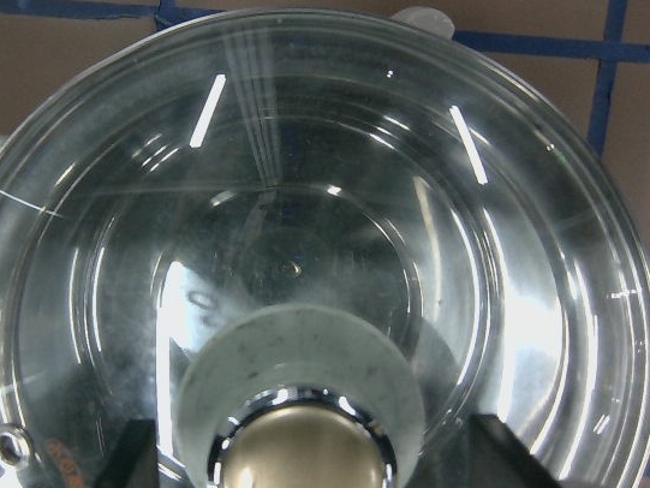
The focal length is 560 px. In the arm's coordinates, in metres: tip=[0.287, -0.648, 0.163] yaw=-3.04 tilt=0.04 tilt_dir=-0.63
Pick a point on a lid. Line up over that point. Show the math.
Lid: at (245, 103)
Where the gripper would land: (310, 435)
Error right in the image ≈ -0.021 m
Error up in the image ≈ 0.103 m
Image right, in the arm's axes = (cos(yaw), sin(yaw)) = (cos(-3.04), sin(-3.04)) = (-0.995, -0.101)
Image up, in the arm's axes = (-sin(yaw), cos(yaw)) = (0.101, -0.995)
Move = error right × image right + error up × image up = -0.021 × (-0.995, -0.101) + 0.103 × (0.101, -0.995) = (0.031, -0.100) m
Goal = tip + move = (0.287, -0.648) + (0.031, -0.100) = (0.318, -0.748) m
Length of the move = √(0.031² + (-0.100)²) = 0.105 m
Lined up before the move (within 0.02 m)? 0.105 ≥ 0.02, so no
